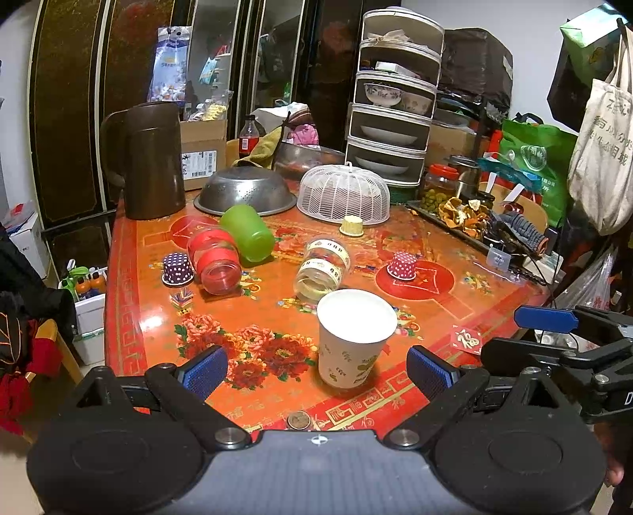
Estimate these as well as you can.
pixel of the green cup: (247, 232)
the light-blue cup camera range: not in the image
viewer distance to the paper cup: 224 millimeters
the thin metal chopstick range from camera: thin metal chopstick not visible
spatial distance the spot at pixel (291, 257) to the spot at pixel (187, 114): 815 millimeters
